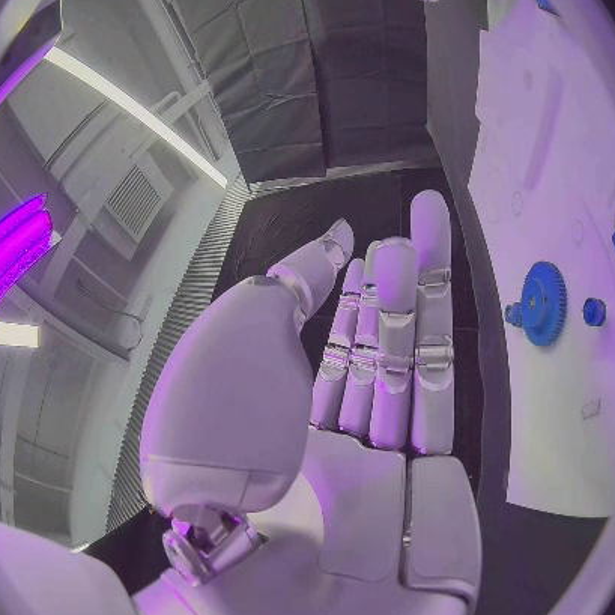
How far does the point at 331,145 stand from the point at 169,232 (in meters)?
1.73

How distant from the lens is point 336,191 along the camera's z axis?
3.760ft

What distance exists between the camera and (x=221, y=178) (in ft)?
5.69

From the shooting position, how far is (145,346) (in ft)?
4.07

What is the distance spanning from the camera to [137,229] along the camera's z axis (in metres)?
1.47

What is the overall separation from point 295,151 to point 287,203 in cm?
28.6

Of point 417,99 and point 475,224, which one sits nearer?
point 475,224

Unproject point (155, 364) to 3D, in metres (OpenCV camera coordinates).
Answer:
(-1.026, 0.309, 1.138)

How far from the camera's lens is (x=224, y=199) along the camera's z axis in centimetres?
168.3

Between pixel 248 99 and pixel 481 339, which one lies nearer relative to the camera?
pixel 481 339

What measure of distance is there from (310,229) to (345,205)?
0.22 metres

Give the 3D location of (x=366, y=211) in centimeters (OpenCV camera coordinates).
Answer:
(30.4, -39.8, 99.6)

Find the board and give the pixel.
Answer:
[566, 130]

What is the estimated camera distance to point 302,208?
3.907ft

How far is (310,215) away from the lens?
3.723 ft

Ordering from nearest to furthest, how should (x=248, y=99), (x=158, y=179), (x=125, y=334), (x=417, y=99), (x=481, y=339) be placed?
1. (x=481, y=339)
2. (x=417, y=99)
3. (x=248, y=99)
4. (x=125, y=334)
5. (x=158, y=179)

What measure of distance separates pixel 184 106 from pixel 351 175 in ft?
6.76

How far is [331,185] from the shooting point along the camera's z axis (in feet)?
3.90
